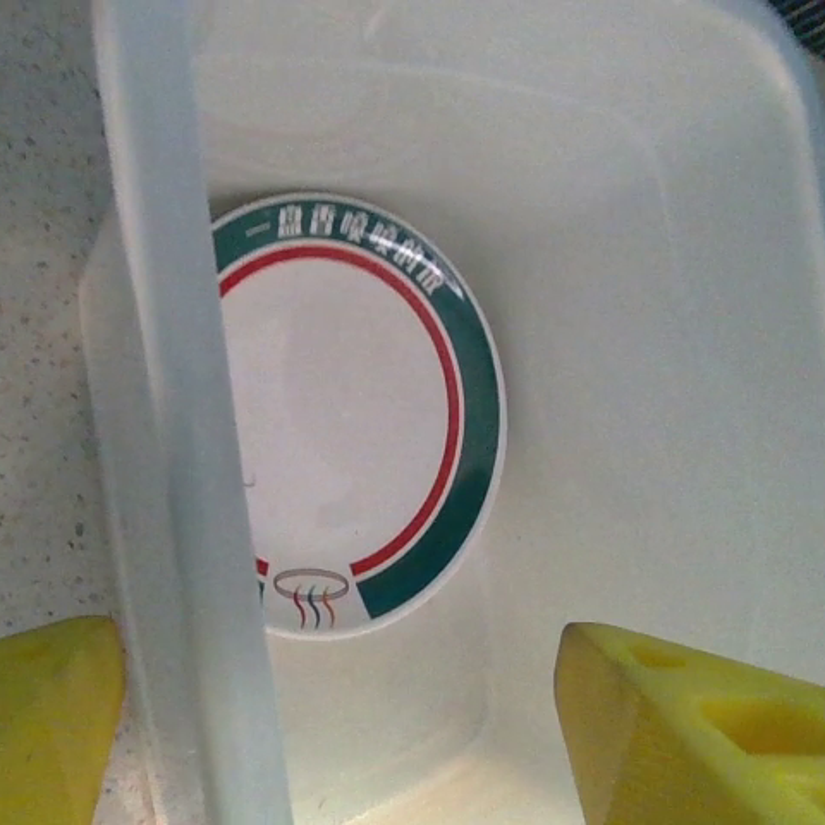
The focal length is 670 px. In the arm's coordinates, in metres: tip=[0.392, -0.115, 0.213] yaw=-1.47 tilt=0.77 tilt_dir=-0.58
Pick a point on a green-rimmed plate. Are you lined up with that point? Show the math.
Green-rimmed plate: pixel (354, 413)
Where the gripper would land if it went straight down: (272, 628)
Gap right in the image ≈ 0.103 m
Gap up in the image ≈ 0.052 m
Image right, in the arm's axes = (cos(yaw), sin(yaw)) = (cos(-1.47), sin(-1.47)) = (0.101, -0.995)
Image up, in the arm's axes = (-sin(yaw), cos(yaw)) = (0.995, 0.101)
Move = gap right · image right + gap up · image up = 0.103 · (0.101, -0.995) + 0.052 · (0.995, 0.101) = (0.062, -0.097) m
Target = tip + move = (0.392, -0.115) + (0.062, -0.097) = (0.454, -0.212) m
Length of the move = √(0.062² + (-0.097)²) = 0.115 m
Lined up (within 0.02 m)? 0.115 ≥ 0.02, so no
